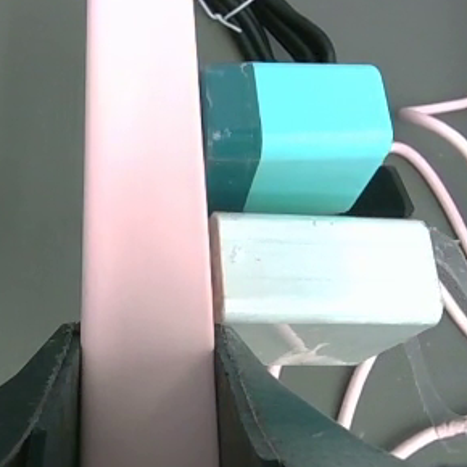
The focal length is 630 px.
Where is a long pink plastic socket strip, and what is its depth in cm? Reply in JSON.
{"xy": [148, 445], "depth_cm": 11.6}
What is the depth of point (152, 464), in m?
0.115
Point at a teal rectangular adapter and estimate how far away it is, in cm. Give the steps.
Location: (300, 134)
Endpoints: (205, 139), (392, 139)
Size in the image = 392 - 205 = 187 px
Real size ≈ 4.4 cm
Depth = focal length × real size / size in the image = 630 × 4.4 / 187 = 14.8 cm
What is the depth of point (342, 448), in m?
0.078
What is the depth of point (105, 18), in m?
0.152
